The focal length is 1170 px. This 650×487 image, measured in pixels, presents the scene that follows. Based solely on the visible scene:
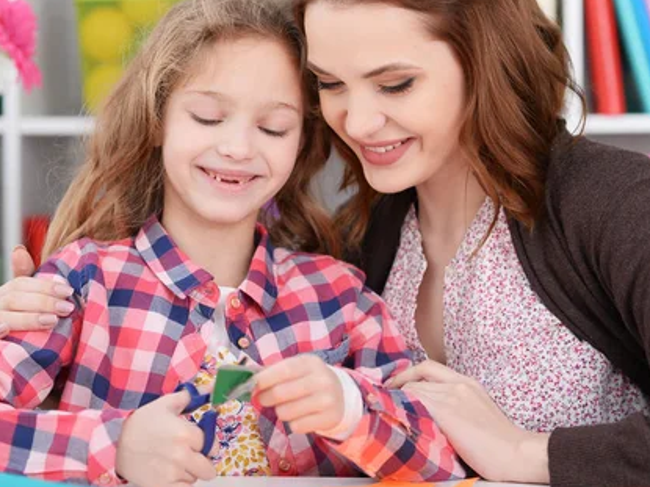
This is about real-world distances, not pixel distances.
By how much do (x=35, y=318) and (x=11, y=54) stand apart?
0.67m

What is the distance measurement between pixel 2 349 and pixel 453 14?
612 millimetres

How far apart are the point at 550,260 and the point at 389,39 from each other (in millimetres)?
317

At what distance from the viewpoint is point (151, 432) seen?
104cm

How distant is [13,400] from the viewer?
1.17m

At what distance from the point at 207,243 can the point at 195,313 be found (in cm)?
11

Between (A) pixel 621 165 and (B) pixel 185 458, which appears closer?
(B) pixel 185 458

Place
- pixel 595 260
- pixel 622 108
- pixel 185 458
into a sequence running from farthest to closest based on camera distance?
pixel 622 108 > pixel 595 260 > pixel 185 458

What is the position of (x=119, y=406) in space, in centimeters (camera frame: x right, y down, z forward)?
(-22, 18, 126)

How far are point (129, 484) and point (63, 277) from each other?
28cm

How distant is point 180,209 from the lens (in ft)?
4.54

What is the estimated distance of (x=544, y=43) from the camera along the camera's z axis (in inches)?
56.7

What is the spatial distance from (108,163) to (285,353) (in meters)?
0.32

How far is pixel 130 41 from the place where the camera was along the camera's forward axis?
2.05 metres

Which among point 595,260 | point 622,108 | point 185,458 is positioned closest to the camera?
point 185,458

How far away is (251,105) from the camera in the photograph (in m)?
1.32

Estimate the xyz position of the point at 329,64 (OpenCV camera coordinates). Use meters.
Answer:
(0.01, -0.20, 1.29)

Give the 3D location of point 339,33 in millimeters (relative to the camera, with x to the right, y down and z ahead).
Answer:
(15, -229, 1278)

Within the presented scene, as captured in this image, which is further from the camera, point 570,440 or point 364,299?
point 364,299

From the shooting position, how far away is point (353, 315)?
138 cm

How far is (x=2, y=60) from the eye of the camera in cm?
180

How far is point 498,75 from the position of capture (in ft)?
4.43

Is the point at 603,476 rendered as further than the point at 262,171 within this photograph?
No
